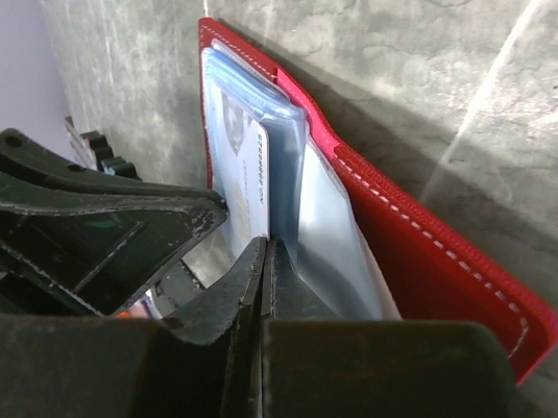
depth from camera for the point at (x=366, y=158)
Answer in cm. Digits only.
11.8
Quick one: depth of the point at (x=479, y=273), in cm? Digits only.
8.4
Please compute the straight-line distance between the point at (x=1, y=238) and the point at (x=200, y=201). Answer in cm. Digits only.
8.7
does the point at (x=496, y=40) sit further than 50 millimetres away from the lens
Yep
